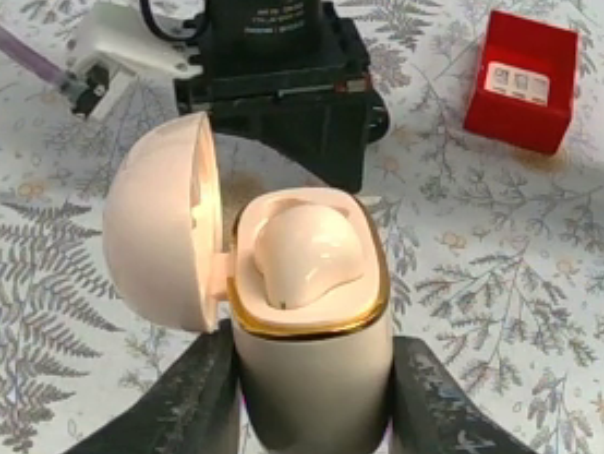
Input: Camera distance of pixel (184, 138)?
Output: approx. 12.7 cm
Input: Going by depth from the camera, is pixel (29, 278) the nearer one relative to pixel (411, 123)? Answer yes or no.
Output: yes
Input: How much farther off is pixel (432, 149) than pixel (282, 271)?
Output: approx. 48.0 cm
Input: Checking: how far is pixel (506, 114) from my camera right now?
Output: approx. 60.5 cm
Input: What distance separates pixel (424, 184) from the camera?
Output: approx. 58.4 cm
